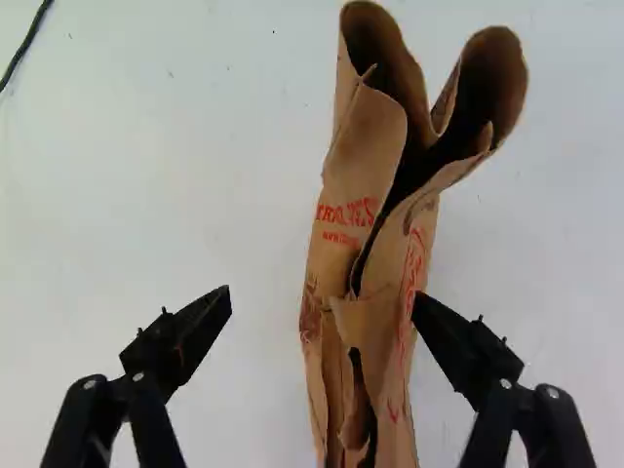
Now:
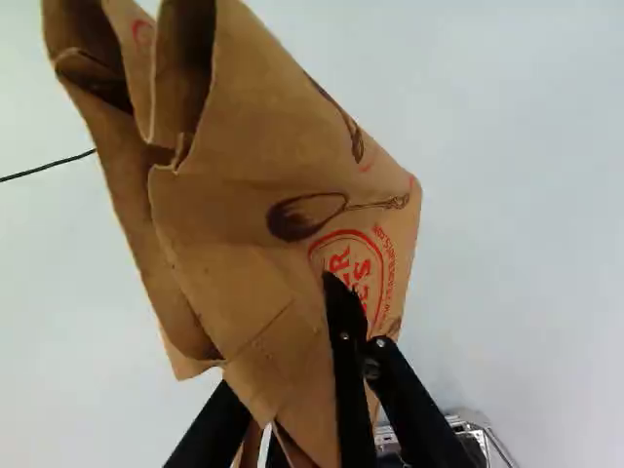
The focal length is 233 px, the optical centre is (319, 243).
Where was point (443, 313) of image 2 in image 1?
hidden
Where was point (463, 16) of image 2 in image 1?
out of view
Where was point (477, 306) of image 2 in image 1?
[547, 363]
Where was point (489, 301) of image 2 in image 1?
[566, 354]
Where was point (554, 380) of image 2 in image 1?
out of view
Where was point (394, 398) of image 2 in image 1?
on the gripper
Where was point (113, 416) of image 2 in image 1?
out of view
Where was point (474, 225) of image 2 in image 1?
[547, 237]
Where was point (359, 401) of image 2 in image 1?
on the gripper
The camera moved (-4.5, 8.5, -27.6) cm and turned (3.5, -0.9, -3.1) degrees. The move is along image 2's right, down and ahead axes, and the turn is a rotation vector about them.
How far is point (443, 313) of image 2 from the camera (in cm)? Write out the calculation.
In image 1: hidden, so can't triangulate
Depth by eye: about 67.9 cm
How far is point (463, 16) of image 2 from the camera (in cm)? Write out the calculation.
In image 1: out of view, so can't triangulate
Depth by eye: about 64.1 cm
